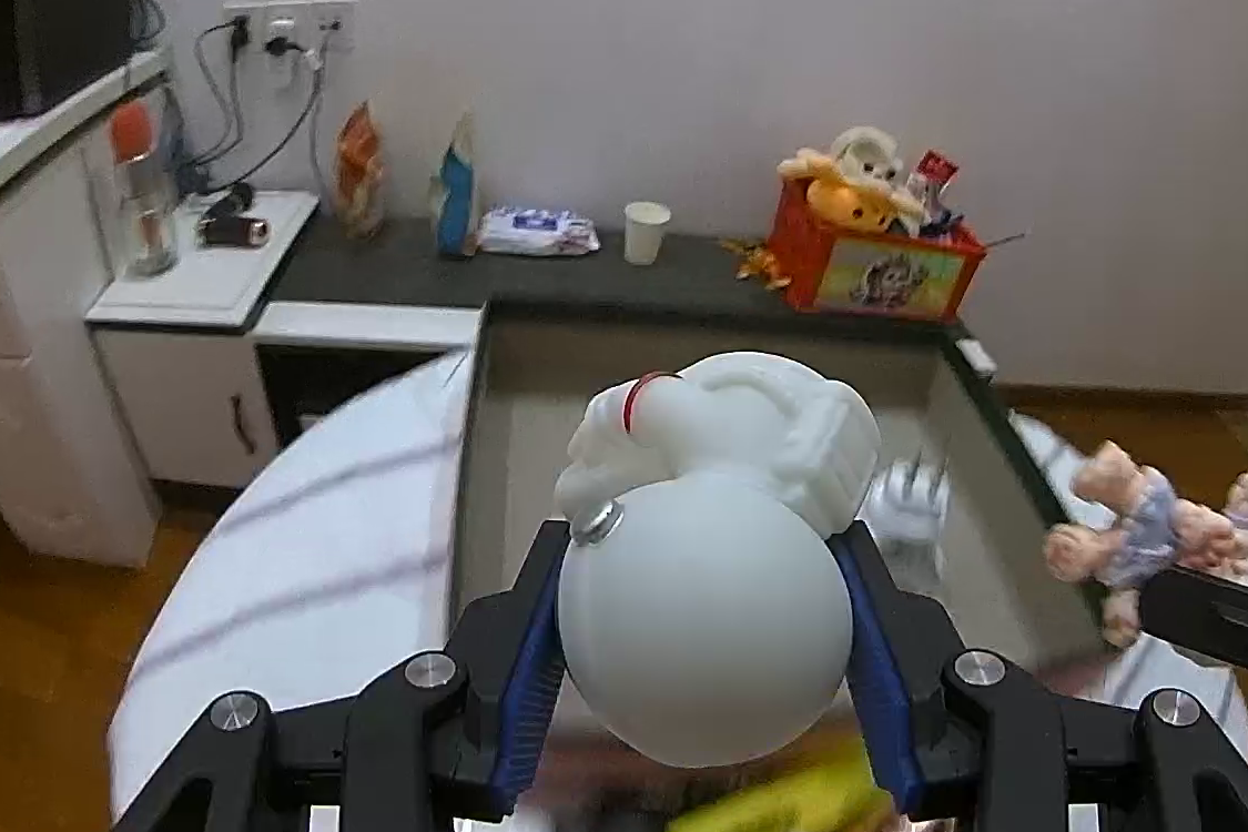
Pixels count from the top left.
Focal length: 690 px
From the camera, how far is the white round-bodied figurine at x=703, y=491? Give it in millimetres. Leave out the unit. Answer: 97
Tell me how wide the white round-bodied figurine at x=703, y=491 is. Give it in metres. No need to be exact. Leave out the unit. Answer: 0.04
